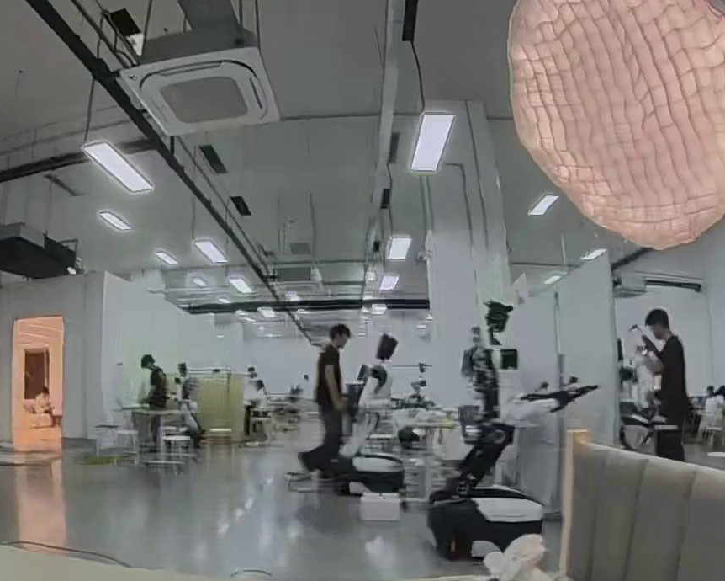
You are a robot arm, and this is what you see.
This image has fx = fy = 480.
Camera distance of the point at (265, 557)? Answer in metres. 2.476m
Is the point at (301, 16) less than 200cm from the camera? nope
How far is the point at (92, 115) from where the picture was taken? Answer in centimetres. 598.1cm
